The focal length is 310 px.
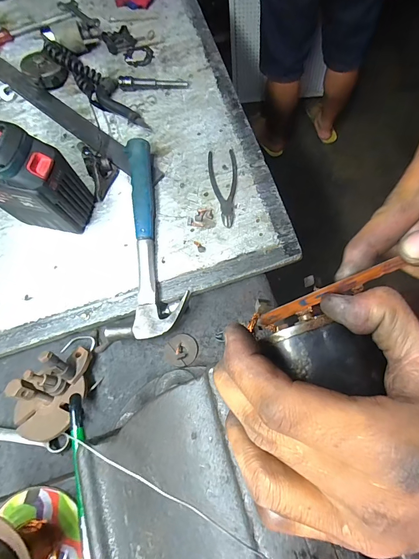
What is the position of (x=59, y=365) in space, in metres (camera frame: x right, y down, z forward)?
(-0.205, 0.119, 0.457)

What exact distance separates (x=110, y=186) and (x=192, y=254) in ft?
0.631

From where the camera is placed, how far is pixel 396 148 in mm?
1817

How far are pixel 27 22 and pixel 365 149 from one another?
67.23 inches

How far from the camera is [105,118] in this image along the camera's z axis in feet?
2.062

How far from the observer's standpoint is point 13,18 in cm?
74.3

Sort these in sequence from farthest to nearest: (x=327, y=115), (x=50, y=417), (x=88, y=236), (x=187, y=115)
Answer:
(x=327, y=115) > (x=187, y=115) > (x=88, y=236) > (x=50, y=417)

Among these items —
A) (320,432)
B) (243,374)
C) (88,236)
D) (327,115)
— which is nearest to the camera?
(320,432)

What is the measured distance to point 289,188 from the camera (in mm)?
1585

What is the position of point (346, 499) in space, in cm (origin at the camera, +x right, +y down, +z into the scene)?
(5.2, 8.3, 11.3)

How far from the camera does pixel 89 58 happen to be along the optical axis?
0.682m

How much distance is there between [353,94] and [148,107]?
1368mm

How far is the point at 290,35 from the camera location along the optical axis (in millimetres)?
1139

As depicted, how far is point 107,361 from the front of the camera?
0.513 metres

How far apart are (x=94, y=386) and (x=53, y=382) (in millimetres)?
58

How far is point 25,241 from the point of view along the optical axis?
0.560 meters

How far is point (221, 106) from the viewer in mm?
617

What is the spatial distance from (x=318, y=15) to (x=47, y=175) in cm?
114.5

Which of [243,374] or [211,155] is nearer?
[243,374]

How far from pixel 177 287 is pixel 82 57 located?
0.535 m

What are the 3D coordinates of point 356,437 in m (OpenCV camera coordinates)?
(0.052, 0.056, 0.105)

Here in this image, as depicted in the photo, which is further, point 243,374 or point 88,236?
point 88,236

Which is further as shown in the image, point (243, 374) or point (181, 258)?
point (181, 258)
